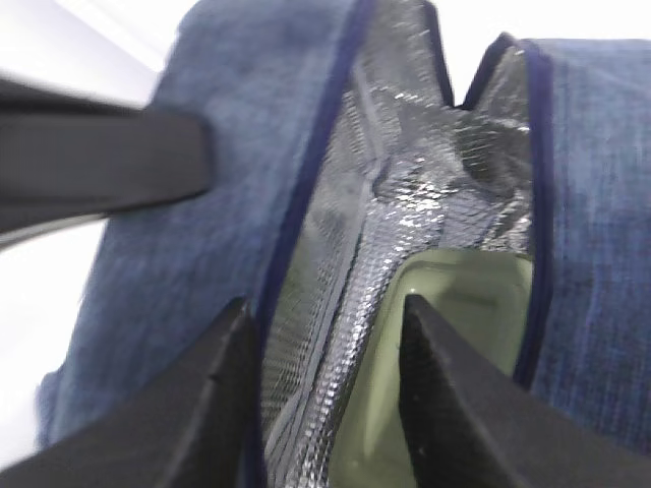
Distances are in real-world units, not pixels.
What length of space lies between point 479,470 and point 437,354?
0.088 ft

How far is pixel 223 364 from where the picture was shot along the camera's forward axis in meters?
0.089

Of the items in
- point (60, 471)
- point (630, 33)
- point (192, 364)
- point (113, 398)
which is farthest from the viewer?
point (630, 33)

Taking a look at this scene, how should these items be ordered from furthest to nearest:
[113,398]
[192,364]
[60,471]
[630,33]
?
[630,33] > [113,398] > [192,364] > [60,471]

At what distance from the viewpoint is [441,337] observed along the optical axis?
96 millimetres

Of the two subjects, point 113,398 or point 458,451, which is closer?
point 458,451

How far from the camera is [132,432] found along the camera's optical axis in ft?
0.220

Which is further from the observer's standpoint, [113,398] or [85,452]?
[113,398]

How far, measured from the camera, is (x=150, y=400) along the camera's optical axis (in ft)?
0.250

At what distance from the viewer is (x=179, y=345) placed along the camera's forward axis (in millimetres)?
118

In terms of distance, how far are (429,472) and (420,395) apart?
0.043 ft

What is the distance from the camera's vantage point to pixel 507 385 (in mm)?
81

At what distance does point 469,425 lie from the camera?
0.070 meters

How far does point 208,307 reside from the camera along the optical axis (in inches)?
4.62

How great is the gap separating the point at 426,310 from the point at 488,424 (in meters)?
0.039

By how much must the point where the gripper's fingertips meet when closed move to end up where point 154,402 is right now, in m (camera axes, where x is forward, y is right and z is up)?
(-0.046, -0.025, -0.001)

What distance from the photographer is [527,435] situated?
6.6cm

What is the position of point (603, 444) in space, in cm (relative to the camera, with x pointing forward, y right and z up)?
(6.4, 3.5, -2.8)

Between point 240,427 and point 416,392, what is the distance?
37 mm

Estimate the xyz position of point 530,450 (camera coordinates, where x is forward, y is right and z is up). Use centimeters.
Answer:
(6.2, 2.5, -2.8)

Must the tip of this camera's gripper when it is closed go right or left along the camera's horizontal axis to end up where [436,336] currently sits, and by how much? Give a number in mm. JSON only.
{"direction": "right", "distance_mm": 22}

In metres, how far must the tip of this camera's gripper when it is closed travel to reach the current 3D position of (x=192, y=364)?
0.041

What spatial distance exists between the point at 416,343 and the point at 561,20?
33.8 centimetres

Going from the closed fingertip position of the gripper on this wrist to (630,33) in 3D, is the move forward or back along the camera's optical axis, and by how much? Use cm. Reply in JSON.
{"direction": "forward", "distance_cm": 19.4}

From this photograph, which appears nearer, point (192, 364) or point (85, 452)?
point (85, 452)

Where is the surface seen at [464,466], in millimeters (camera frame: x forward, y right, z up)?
(70, 19, -34)
